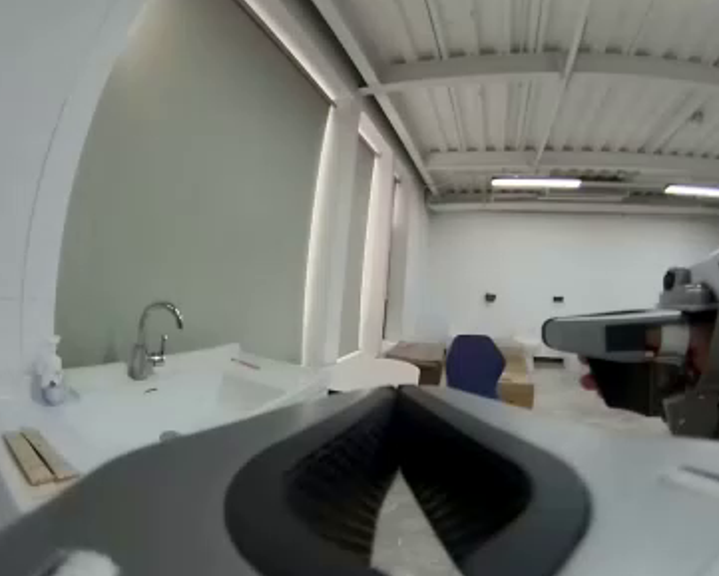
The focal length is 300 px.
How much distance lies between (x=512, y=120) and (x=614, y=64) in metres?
1.302

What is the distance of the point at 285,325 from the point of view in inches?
76.07

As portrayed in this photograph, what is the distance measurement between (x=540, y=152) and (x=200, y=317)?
3489 mm

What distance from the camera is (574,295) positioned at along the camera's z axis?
385.9cm

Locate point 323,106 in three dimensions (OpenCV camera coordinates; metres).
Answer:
(-0.303, -1.395, 2.063)

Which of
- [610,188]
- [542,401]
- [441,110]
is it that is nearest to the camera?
[441,110]

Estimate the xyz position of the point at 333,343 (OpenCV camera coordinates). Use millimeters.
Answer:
(-192, 413, 2224)

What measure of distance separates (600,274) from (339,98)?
14.230 ft

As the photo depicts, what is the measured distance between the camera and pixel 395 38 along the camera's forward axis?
1.723 metres

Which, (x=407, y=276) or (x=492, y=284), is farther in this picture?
(x=492, y=284)

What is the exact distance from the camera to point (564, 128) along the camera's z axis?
97.16 inches

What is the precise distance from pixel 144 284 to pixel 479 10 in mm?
2353

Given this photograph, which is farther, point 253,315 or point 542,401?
point 542,401

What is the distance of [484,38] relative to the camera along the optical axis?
1555 millimetres

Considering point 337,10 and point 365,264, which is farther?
point 365,264

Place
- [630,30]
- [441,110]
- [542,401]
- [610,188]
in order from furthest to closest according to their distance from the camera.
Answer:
[610,188], [542,401], [441,110], [630,30]

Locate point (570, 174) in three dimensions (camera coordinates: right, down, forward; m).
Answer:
(2.915, -1.508, 3.354)

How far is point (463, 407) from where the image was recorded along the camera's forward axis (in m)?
0.089

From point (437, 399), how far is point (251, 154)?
167.6 centimetres

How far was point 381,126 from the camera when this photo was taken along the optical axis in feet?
8.701

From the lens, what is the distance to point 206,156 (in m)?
1.205

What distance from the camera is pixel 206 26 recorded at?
0.998 metres

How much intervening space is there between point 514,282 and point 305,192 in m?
3.550
